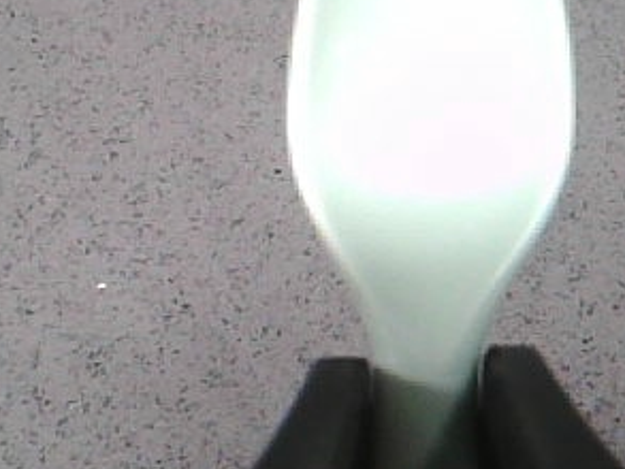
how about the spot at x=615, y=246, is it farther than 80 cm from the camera no
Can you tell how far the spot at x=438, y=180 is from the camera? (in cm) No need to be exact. Maybe 13 cm.
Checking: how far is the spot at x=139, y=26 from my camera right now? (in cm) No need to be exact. About 45 cm from the camera.
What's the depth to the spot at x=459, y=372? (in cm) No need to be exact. Roughly 12 cm from the viewpoint.
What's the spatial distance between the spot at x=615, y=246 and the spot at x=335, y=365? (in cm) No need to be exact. I'd say 30 cm.
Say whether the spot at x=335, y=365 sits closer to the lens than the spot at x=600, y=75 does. yes
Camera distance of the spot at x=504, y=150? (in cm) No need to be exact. Approximately 13 cm.
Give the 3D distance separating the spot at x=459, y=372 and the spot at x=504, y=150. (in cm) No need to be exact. That's roughly 3 cm.
